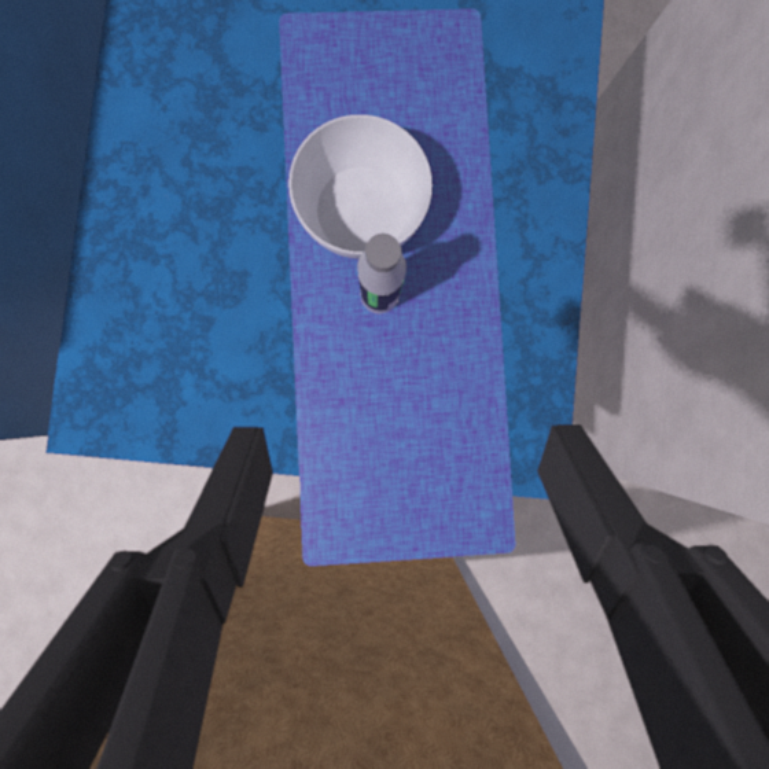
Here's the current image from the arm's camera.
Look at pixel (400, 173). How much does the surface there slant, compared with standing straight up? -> approx. 27 degrees
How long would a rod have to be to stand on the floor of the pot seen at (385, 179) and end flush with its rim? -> approx. 60 mm
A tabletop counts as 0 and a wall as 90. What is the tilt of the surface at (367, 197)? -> approx. 0 degrees
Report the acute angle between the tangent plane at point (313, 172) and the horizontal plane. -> approx. 68 degrees
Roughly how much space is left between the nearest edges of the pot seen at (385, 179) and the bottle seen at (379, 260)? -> approx. 5 mm
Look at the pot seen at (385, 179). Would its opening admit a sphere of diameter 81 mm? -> yep
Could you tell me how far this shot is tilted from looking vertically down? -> approx. 3 degrees
